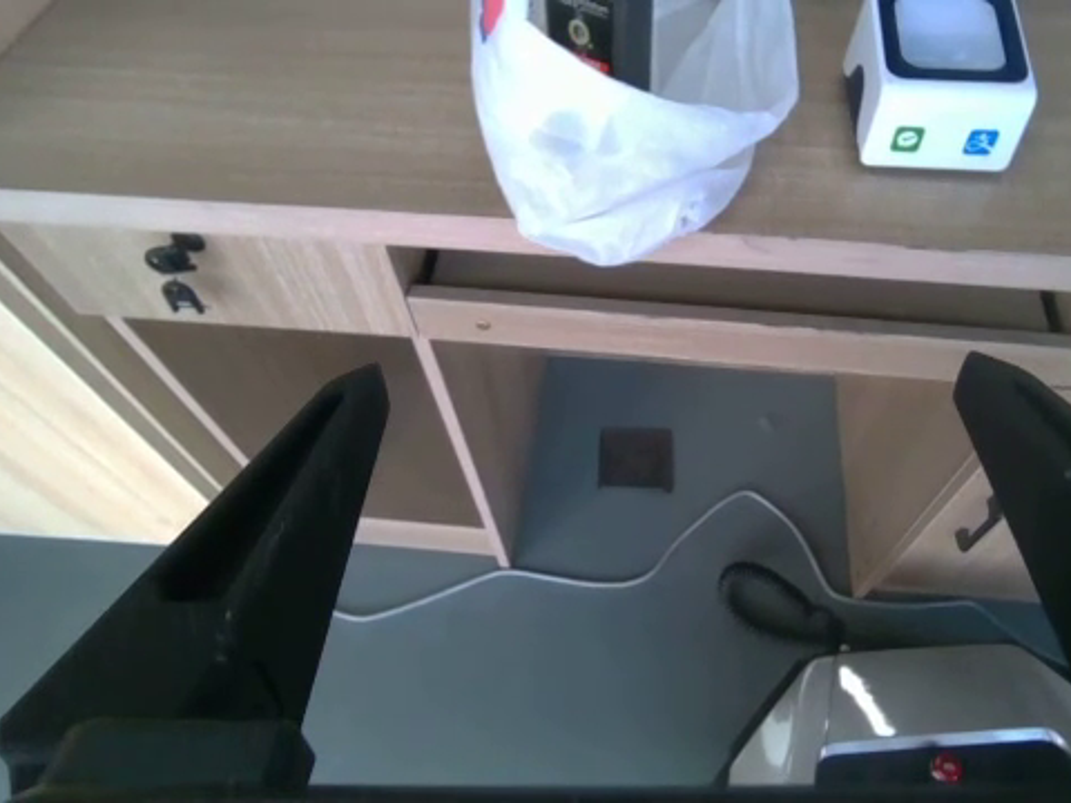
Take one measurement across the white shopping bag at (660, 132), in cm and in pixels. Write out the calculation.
Real span ≈ 17.5 cm
Endpoints: (480, 132), (773, 132)
Span in the image = 773 - 480 = 293 px
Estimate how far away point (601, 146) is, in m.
0.380
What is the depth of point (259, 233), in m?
0.489
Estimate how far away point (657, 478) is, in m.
1.147
